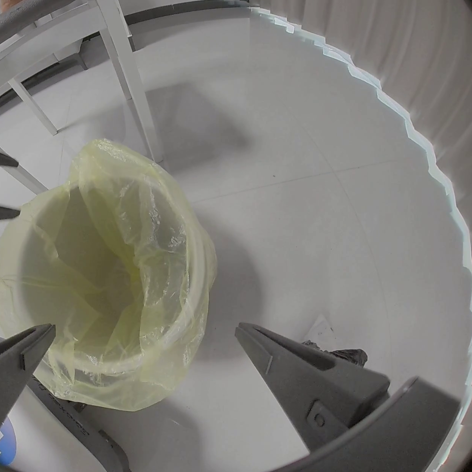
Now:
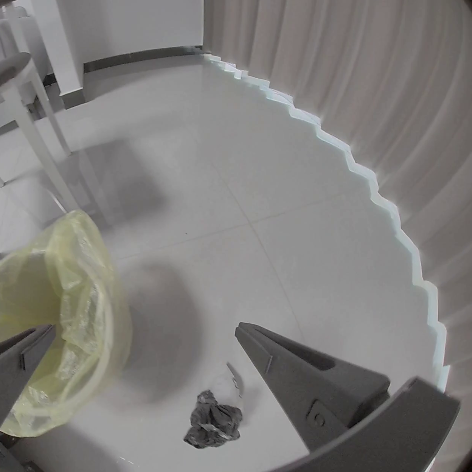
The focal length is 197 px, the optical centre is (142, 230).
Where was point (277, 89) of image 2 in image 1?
[334, 46]
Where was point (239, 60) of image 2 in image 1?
[291, 14]
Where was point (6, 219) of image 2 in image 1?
[64, 166]
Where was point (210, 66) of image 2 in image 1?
[258, 19]
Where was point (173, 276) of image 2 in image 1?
[265, 219]
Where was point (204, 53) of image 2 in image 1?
[251, 6]
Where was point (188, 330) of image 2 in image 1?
[283, 276]
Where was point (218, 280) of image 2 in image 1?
[309, 226]
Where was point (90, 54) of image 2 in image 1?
[131, 6]
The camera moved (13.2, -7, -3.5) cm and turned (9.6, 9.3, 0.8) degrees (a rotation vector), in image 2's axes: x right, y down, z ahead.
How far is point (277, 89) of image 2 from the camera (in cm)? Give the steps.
Match in image 1: (334, 46)
Lens distortion: too large to triangulate
Depth by eye ≈ 88.6 cm
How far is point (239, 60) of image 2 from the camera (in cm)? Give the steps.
Match in image 1: (291, 14)
Lens distortion: too large to triangulate
Depth by eye ≈ 104.0 cm
